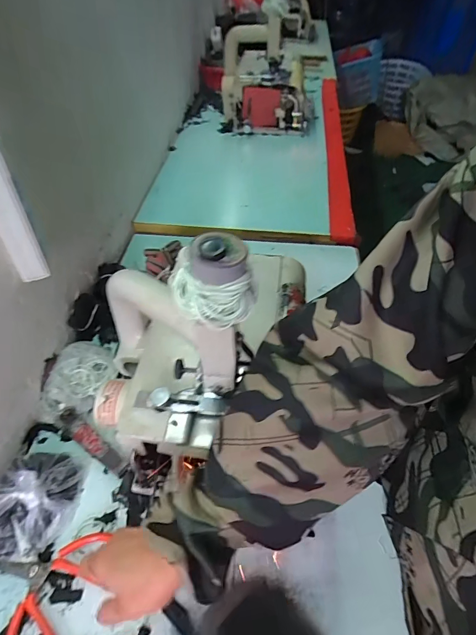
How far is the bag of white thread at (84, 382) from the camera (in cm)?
62.0
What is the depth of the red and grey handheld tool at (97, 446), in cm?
56.2
